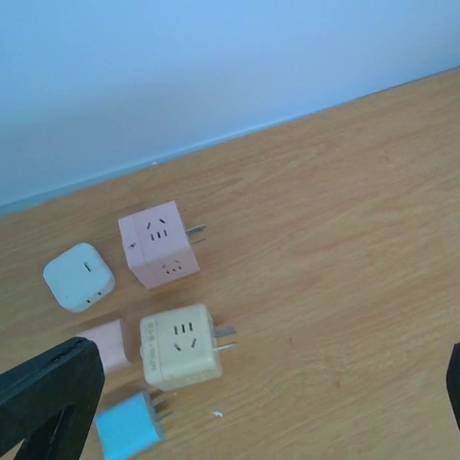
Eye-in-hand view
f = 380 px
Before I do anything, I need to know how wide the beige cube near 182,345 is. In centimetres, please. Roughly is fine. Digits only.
6

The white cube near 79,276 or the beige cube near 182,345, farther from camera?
white cube

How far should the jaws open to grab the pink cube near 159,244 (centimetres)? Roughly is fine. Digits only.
6

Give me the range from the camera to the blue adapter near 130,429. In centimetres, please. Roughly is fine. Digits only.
30

